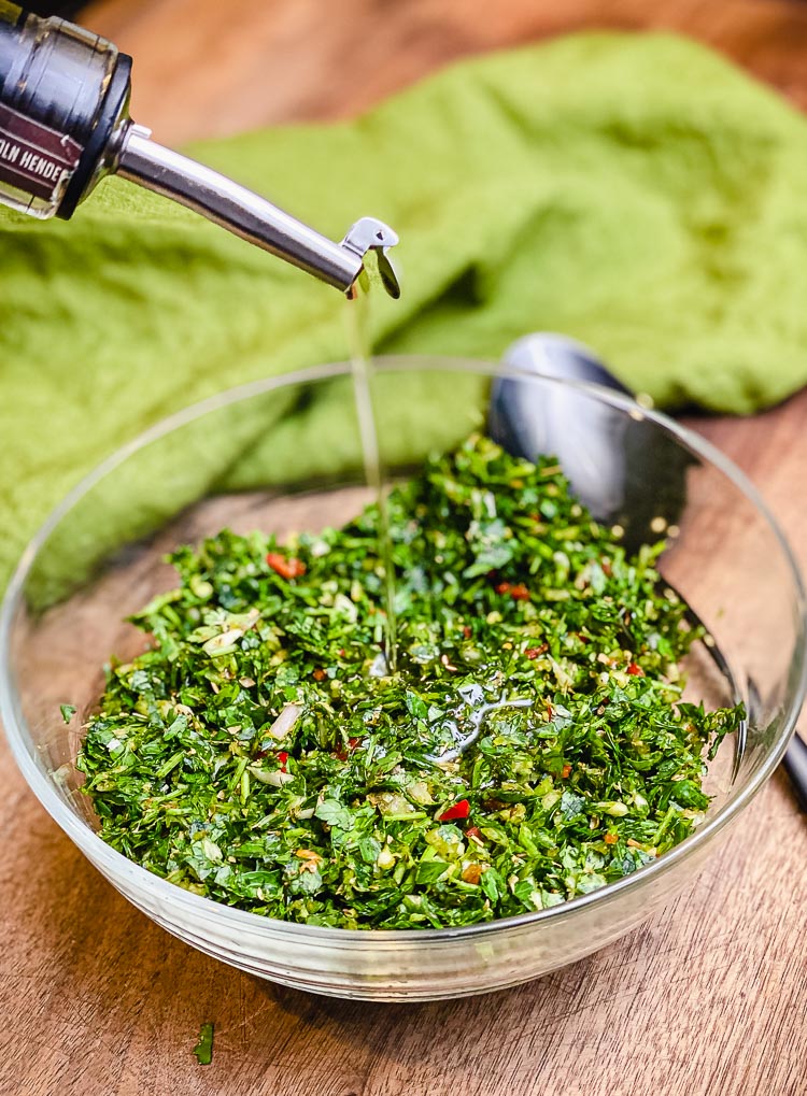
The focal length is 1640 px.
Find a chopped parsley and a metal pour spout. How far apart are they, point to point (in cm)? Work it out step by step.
Chopped parsley: pixel (428, 742), depth ≈ 36.2 cm
Metal pour spout: pixel (253, 215), depth ≈ 32.0 cm
Offset in the image plane ≈ 11.4 cm
Depth offset = 36.2 - 32.0 = 4.2 cm
Distance = √(offset in the image plane² + depth offset²) = √(11.4² + 4.2²) = 12.1 cm
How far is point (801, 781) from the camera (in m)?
0.387
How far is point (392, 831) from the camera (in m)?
0.345
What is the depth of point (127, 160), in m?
0.316
